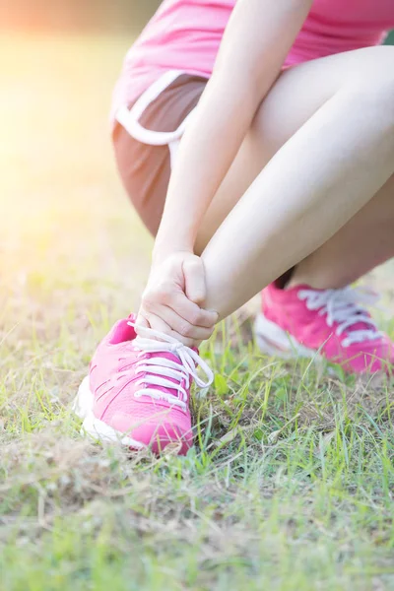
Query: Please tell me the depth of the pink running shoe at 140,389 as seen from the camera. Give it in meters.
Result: 1.42 m
